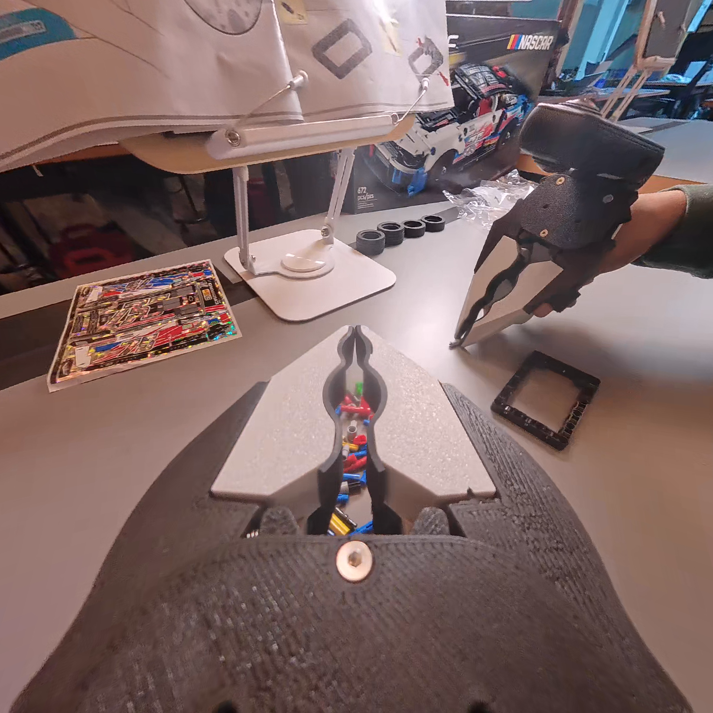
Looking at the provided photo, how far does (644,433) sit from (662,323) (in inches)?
7.05

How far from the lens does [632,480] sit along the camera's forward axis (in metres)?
0.201

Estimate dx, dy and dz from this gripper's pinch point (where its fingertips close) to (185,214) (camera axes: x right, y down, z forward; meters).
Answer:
(-1.119, -0.917, 1.809)

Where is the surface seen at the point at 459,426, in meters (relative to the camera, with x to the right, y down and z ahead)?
(0.028, 0.019, 0.081)

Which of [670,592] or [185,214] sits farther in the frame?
[185,214]

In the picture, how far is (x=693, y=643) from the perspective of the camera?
0.470ft

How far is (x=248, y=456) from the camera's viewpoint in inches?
2.84

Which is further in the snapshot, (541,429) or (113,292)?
(113,292)

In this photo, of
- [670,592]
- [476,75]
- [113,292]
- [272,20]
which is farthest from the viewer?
[476,75]

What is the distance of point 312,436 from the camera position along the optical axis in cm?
7.8

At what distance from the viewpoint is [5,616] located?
15.1 cm

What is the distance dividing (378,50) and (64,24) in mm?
261

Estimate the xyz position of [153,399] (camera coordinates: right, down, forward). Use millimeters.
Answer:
(-171, 36, 252)

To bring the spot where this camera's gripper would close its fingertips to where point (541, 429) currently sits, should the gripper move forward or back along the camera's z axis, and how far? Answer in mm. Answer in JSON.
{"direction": "forward", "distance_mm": 69}

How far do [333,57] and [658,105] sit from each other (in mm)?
6204

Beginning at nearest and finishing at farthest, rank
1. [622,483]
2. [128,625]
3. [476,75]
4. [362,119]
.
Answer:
[128,625] < [622,483] < [362,119] < [476,75]

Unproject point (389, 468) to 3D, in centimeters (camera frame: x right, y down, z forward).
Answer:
(0.8, 2.6, 7.0)

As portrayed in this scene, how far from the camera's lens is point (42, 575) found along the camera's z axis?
0.163m

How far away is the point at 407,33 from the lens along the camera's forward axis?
33.4cm

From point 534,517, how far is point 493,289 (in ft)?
0.854

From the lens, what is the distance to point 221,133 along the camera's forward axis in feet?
0.745

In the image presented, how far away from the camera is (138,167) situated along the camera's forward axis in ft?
4.697

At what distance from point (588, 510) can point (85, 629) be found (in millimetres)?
241

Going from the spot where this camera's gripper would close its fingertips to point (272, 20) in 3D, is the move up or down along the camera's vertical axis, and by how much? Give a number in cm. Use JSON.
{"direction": "up", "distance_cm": 24.6}

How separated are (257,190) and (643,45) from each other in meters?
1.801

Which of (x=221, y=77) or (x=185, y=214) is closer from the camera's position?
(x=221, y=77)

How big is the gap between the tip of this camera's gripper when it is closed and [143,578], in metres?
0.120
